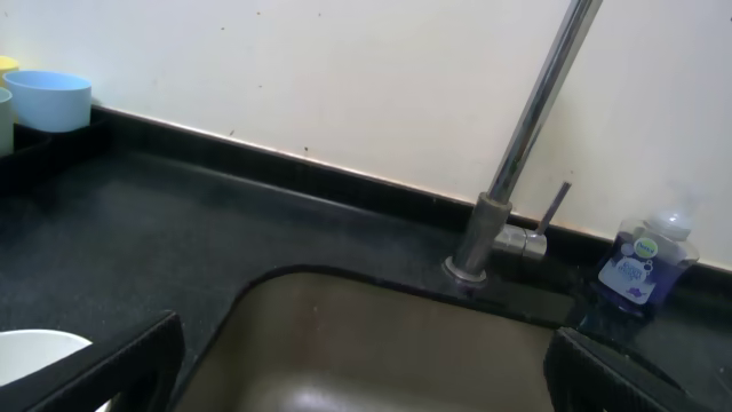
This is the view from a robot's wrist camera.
Locate the faucet in 3D relative to the camera. Output x, y, z in centimetres, where the axes are x forward, y left, z up. [38.5, -12.8, -2.6]
Give the position of the soap bottle in the camera frame (x forward, y left, z up), in centimetres. [42.2, -32.8, -5.2]
